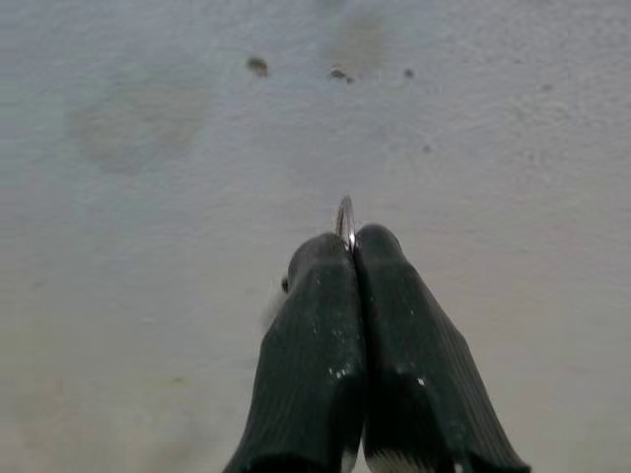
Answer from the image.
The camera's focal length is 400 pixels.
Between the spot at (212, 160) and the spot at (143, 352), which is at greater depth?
The spot at (143, 352)
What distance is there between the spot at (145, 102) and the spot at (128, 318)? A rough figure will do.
14 cm
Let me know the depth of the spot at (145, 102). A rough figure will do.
18 cm
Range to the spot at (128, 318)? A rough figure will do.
26 cm
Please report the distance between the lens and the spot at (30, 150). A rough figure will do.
20 cm
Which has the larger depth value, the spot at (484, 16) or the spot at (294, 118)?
The spot at (294, 118)
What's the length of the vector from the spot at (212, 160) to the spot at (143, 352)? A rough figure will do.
16 cm
